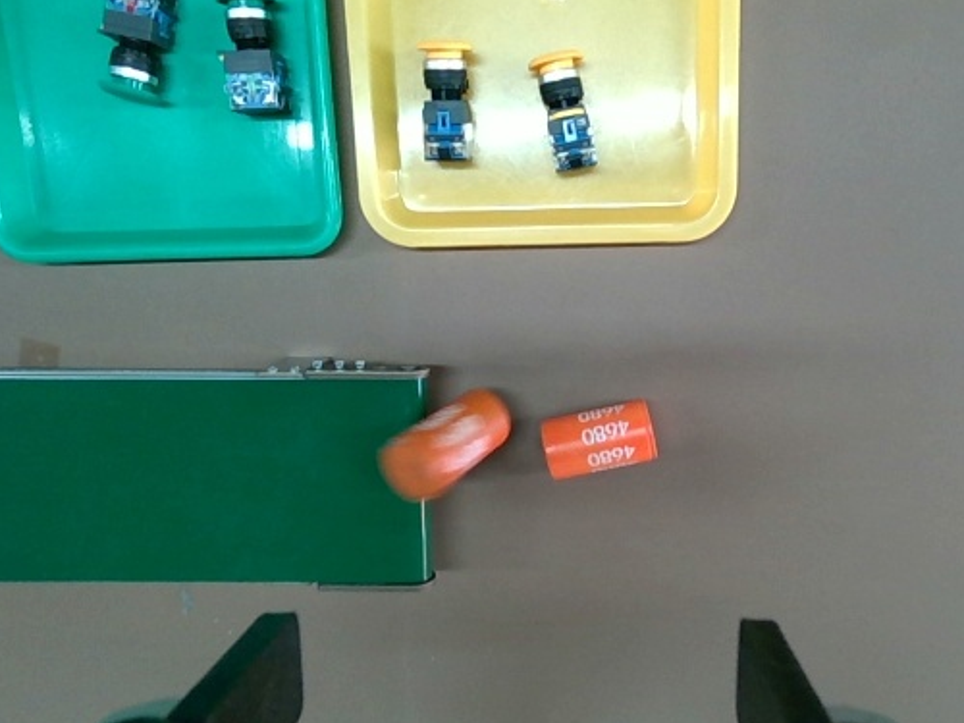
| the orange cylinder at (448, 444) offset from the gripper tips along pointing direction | 13.1in. |
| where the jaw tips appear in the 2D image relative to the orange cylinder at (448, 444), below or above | Below. |
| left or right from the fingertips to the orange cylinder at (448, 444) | Left. |
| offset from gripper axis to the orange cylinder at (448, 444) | Left: 2.8in, down: 1.2in. |
